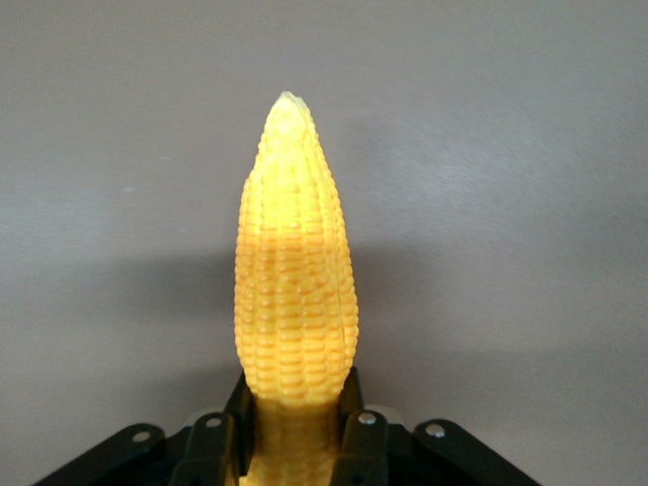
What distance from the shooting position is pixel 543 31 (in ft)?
0.557

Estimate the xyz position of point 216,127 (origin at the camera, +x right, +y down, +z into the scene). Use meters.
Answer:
(-0.052, -0.056, 0.185)

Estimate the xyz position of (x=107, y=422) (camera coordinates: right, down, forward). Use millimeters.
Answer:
(-111, 91, 198)

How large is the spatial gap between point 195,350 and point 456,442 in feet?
0.434

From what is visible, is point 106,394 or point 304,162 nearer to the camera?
point 304,162

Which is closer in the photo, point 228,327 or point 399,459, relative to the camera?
point 399,459

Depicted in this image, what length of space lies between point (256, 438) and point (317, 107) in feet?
0.457

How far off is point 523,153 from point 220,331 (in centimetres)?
16.3

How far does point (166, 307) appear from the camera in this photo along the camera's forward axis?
192mm

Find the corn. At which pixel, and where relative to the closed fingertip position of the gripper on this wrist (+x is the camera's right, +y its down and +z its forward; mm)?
[295, 293], offset (0, -43, -30)

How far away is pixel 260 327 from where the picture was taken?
0.134 meters

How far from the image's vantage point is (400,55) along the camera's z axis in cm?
17.5

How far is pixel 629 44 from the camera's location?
6.58 inches

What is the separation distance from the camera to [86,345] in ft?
0.644

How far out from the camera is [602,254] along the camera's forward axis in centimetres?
17.2

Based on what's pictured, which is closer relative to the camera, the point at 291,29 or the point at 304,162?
the point at 304,162

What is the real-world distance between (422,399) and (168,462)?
0.117 metres

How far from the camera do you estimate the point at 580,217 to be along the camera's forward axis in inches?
6.79
